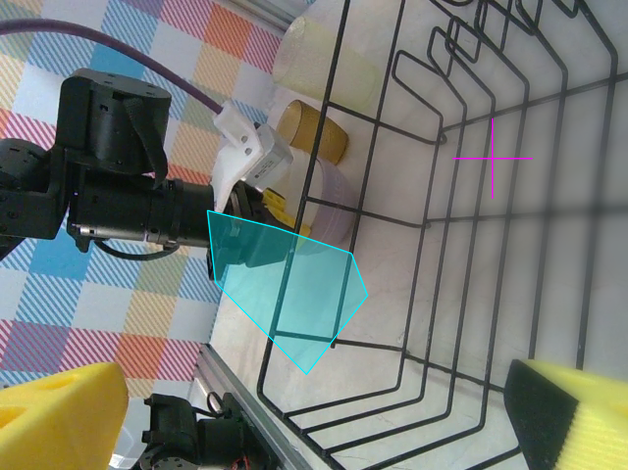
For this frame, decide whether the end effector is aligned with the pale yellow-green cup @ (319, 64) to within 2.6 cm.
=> No.
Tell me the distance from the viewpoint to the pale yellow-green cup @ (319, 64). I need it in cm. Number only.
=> 42.7
